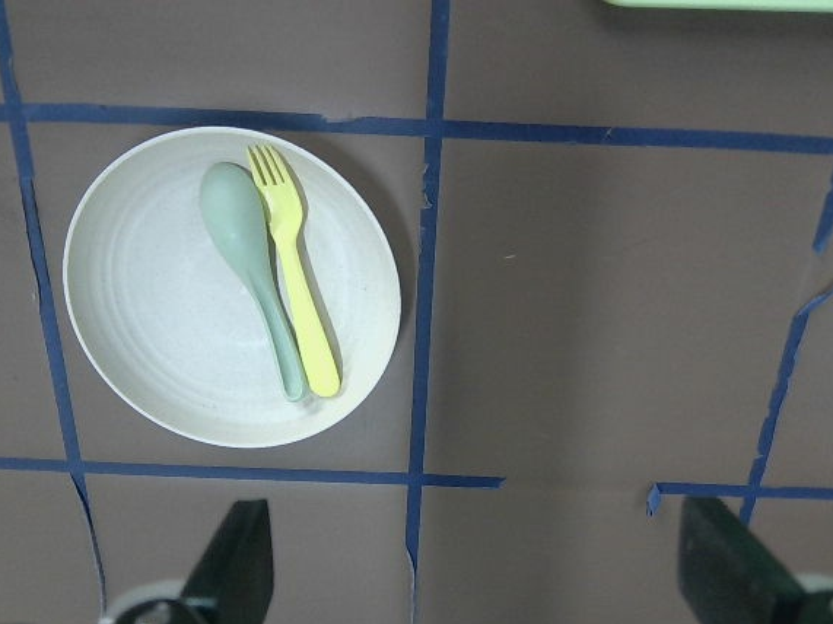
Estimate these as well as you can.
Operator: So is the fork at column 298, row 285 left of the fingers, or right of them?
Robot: To line up with the fork at column 298, row 285, the gripper must shift left.
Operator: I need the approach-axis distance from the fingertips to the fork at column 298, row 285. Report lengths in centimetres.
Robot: The remaining forward travel before the fingers are even with the fork at column 298, row 285 is 26.3 centimetres.
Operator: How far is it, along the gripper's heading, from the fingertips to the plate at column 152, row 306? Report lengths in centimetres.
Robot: Moving straight along its axis, the tool tip reaches the level of the plate at column 152, row 306 after 27.3 centimetres.
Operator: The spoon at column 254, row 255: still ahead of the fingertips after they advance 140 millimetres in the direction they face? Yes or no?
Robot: yes
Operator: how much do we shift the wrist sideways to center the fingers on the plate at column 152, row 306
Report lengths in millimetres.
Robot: For the fingers to line up with the plate at column 152, row 306, the hand should shift 189 millimetres to the left.
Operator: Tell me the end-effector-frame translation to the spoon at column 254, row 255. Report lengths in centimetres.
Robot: Using the gripper's own axes, the move from the fingertips to the spoon at column 254, row 255 is 11.7 centimetres to the left, 4.1 centimetres up and 25.3 centimetres forward.
